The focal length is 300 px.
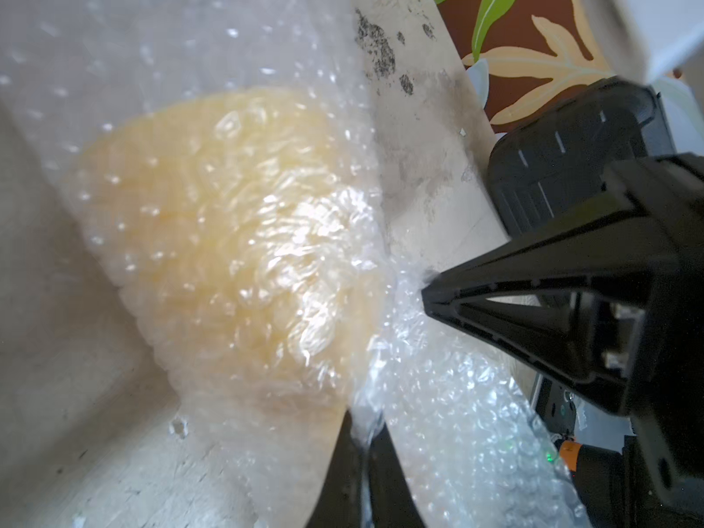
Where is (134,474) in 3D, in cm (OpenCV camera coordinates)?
(-8.7, 7.9, 12.2)

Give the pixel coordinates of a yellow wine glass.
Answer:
(233, 237)

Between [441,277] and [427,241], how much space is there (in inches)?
5.27

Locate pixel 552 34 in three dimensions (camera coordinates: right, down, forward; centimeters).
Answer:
(24.0, -25.8, 34.2)

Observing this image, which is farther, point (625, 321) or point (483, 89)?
point (483, 89)

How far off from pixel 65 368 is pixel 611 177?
223 millimetres

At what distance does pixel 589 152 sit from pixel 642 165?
17.9 cm

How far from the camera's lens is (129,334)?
5.02 inches

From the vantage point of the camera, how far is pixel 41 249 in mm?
116

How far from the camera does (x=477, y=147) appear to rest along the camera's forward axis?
34.6 centimetres

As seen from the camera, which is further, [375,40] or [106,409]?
[375,40]

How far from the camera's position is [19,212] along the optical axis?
0.114 meters

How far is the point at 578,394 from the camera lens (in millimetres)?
111

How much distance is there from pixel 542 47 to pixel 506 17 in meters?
0.058

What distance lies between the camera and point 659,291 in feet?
0.255

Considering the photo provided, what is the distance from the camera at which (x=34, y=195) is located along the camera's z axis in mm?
115

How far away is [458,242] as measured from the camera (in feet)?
0.946

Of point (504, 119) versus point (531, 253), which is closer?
point (531, 253)
